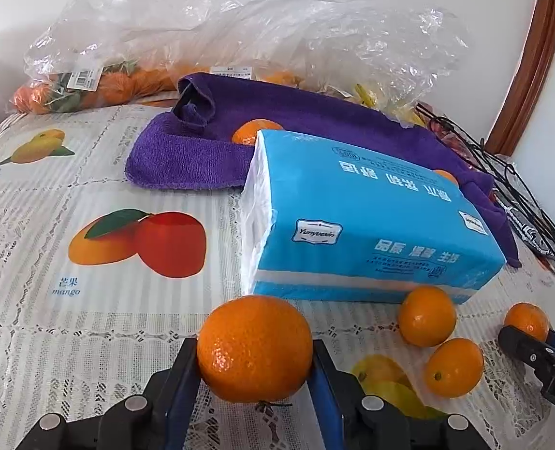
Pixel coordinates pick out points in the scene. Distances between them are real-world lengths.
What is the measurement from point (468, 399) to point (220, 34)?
402 mm

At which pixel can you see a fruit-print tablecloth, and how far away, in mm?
[16, 236], 133 mm

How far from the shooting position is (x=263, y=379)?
0.270 feet

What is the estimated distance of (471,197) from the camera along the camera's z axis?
29.0cm

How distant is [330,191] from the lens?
12.8 centimetres

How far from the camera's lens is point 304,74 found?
0.375 m

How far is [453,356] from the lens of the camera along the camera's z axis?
119 mm

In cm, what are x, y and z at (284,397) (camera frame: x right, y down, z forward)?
(0.3, 5.7, 8.7)

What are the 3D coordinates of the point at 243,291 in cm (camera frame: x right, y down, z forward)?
(-1.7, 3.3, 14.5)

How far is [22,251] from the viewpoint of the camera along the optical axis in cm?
12.7

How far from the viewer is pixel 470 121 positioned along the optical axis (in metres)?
0.581

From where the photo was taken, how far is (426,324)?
13.5cm

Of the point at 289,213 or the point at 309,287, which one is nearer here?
the point at 289,213

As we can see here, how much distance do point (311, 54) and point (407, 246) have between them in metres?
0.322

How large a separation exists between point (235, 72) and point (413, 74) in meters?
0.219

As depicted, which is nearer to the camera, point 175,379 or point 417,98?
point 175,379

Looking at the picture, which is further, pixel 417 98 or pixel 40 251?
pixel 417 98

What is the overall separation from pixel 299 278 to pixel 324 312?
2.8 cm
